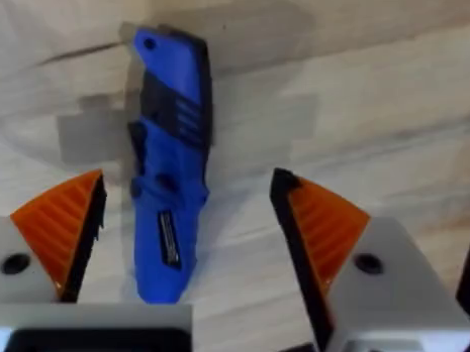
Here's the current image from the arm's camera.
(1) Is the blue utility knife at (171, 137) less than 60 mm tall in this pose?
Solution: yes
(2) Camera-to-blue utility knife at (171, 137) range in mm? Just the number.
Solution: 226
